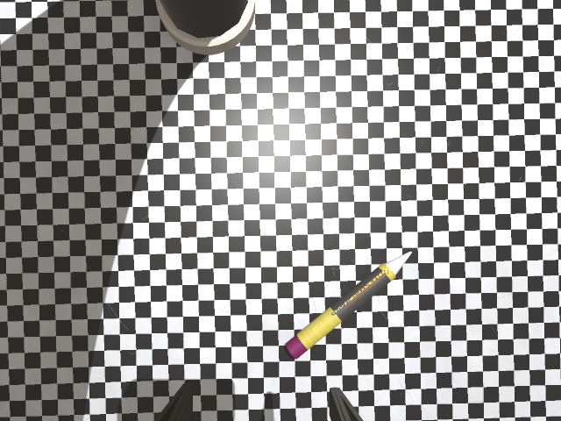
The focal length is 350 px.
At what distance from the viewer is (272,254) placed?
33.9 centimetres

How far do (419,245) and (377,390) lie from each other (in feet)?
0.477

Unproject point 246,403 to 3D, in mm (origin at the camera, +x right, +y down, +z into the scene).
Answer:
(-33, 185, 337)

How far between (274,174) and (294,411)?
228 mm

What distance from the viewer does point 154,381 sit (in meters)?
0.331

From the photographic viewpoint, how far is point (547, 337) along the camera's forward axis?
14.11 inches

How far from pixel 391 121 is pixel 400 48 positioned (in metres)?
0.070

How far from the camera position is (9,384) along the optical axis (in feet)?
1.053

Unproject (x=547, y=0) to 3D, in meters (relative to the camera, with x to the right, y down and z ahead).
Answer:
(0.256, -0.202, 0.357)

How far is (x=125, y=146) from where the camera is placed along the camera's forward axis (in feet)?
1.077

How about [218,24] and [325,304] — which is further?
[325,304]

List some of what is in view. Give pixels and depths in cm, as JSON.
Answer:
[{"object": "marker", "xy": [344, 306], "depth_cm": 32.7}]

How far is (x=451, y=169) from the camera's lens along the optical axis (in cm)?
35.1

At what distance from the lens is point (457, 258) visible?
35.2 centimetres

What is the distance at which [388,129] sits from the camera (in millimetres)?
346

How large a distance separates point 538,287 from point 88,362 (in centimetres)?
43.8
